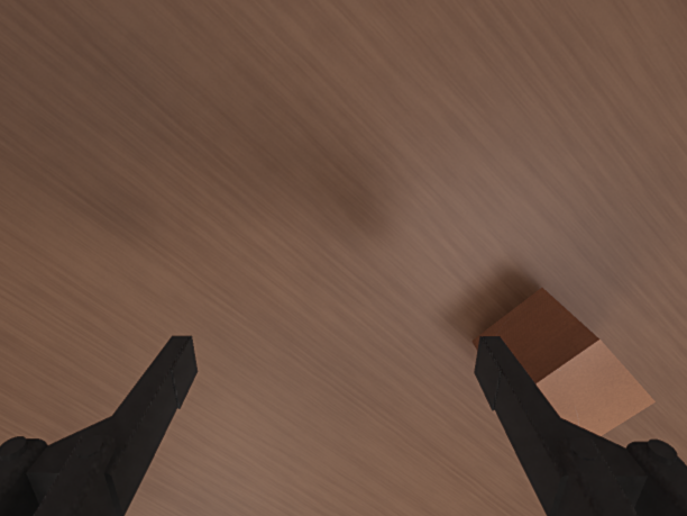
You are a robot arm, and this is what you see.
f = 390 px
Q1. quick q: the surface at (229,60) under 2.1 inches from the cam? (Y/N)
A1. N

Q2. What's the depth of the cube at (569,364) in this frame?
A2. 5.7 inches or so.

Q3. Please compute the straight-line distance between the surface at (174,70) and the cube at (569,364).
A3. roughly 6.9 inches

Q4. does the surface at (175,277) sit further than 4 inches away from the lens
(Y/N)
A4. Y

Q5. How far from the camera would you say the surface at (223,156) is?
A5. Around 5.9 inches.

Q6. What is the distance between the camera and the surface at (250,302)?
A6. Somewhere near 6.8 inches.

